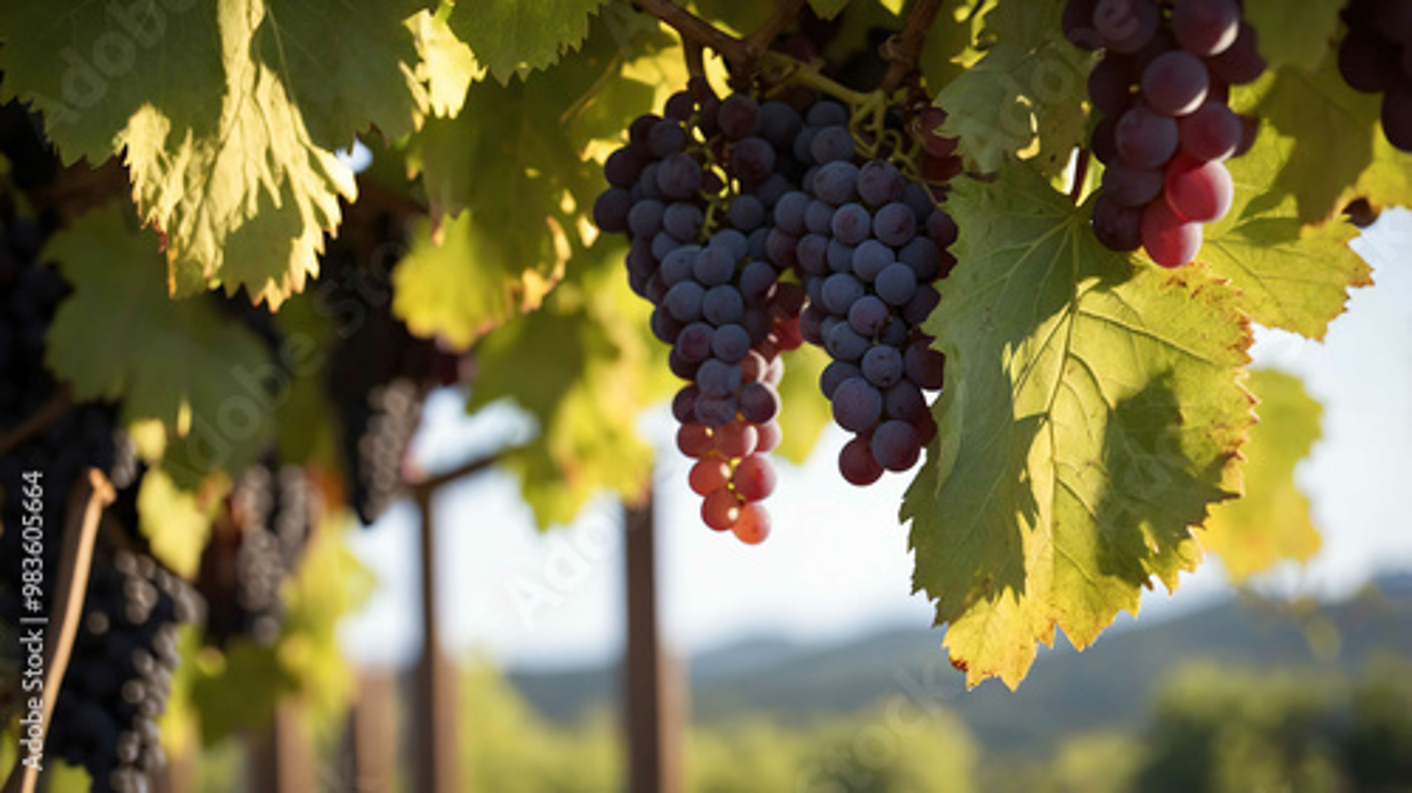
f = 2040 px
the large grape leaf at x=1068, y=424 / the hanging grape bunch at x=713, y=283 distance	135 millimeters.
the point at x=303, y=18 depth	720 millimeters.
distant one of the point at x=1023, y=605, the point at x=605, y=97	The point at x=605, y=97.
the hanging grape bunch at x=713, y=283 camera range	713 millimeters.
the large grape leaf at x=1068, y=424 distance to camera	661 millimeters.
